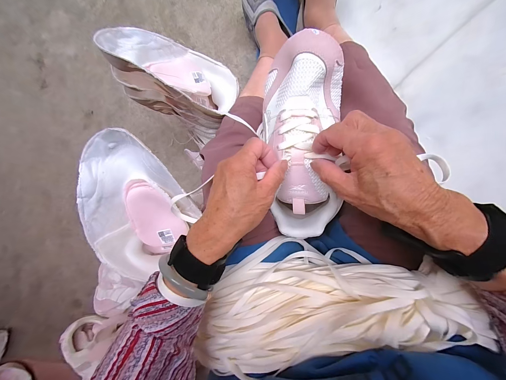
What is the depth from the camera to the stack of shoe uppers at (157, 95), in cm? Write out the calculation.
Opposite edges: (96, 31), (222, 121)
Physical span across the line of sight: about 29.7 cm
Span in the image = sqrt((222 - 96)^2 + (121 - 31)^2) = 155 px
Focal length: about 220 px
Depth = focal length * physical span / span in the image = 220 * 29.7 / 155 = 42.2 cm
